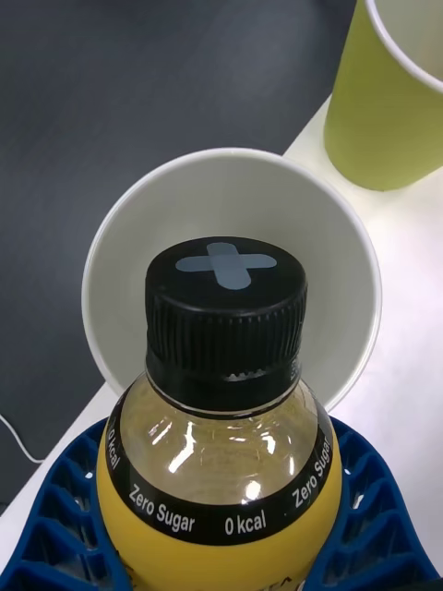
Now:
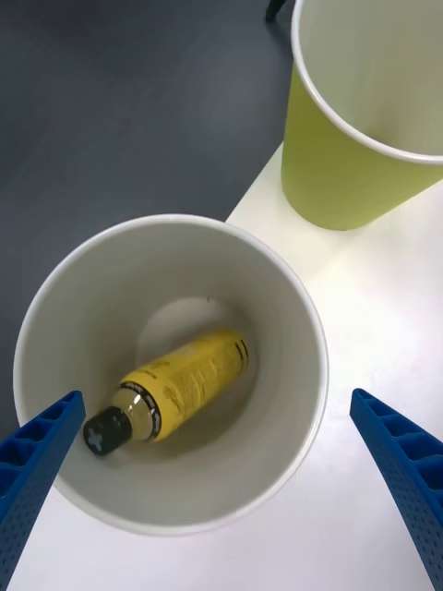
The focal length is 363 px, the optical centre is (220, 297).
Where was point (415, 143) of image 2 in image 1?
out of view
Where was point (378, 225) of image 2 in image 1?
[419, 185]
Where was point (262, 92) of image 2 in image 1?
[294, 58]
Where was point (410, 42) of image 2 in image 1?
out of view
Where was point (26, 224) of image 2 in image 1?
[53, 188]
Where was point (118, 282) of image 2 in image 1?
[171, 221]
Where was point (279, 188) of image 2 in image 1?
[320, 145]
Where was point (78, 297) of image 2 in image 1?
[138, 230]
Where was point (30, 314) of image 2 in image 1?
[101, 237]
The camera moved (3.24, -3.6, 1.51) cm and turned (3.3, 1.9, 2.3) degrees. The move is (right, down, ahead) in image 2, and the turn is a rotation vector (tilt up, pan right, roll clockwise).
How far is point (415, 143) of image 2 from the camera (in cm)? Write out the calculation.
Same point in image 1: out of view, so can't triangulate
Depth ~ 40.8 cm
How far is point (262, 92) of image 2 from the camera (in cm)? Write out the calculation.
Same point in image 1: (294, 58)
Lens distortion: small
Corrected for the turn = (294, 58) rotated by (-3.3, -1.9, -2.3) degrees = (270, 86)
Shift in x = 270 - 262 = 8 px, too small to triangulate
Depth ~ 136.1 cm
